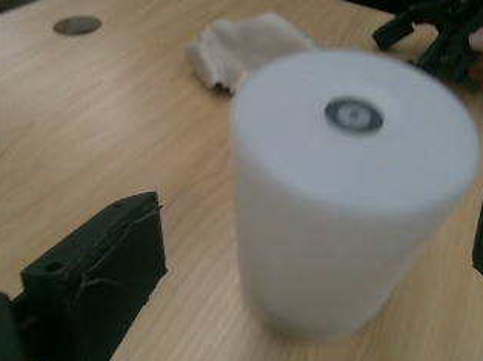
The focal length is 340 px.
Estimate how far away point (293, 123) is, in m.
0.11
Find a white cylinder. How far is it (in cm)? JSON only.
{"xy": [354, 135], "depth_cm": 10.8}
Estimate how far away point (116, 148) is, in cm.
25.6
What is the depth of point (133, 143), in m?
0.26
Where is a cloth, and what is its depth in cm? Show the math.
Position in the image: (234, 46)
Endpoints: (196, 72), (288, 22)
Size in pixels = sqrt((288 - 196)^2 + (72 - 22)^2) = 105 px
True size: about 9.5 cm
Depth = focal length * true size / size in pixels = 340 * 9.5 / 105 = 30.8 cm
